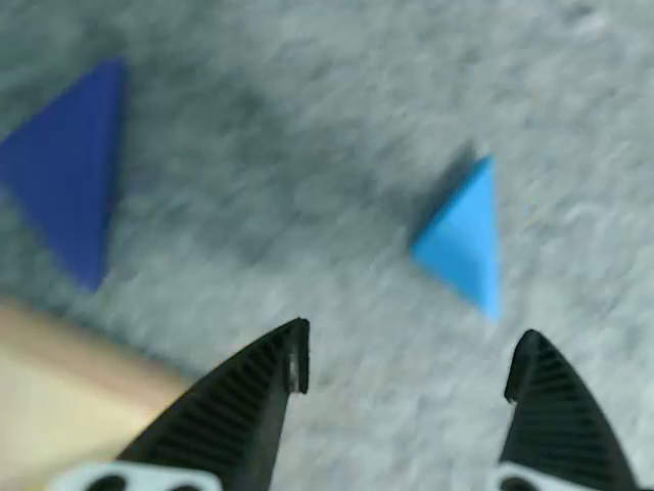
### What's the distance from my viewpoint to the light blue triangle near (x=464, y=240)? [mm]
~134 mm

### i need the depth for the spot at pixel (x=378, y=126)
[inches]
~5.4 in

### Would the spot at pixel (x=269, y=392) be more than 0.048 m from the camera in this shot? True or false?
true

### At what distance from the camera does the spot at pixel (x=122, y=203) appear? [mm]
~140 mm

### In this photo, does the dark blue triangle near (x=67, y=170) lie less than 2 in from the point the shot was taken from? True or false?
false

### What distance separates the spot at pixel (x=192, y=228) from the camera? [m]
~0.141 m

